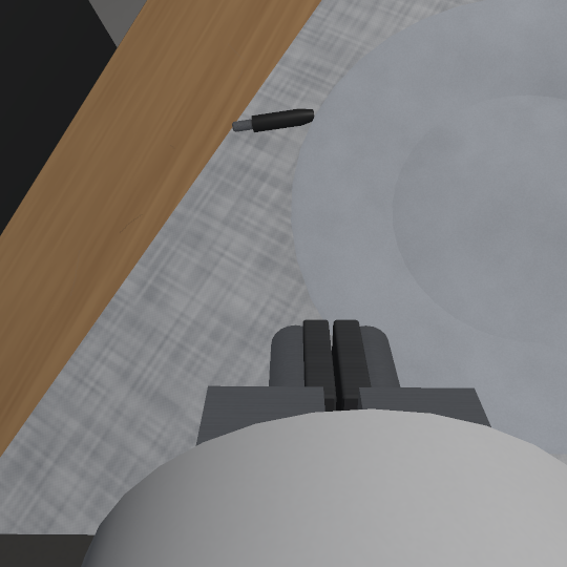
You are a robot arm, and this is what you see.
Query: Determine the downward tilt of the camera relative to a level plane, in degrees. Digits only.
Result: 70
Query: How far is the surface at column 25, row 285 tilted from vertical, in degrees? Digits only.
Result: 90
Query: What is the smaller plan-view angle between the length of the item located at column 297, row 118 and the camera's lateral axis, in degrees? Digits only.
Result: 4
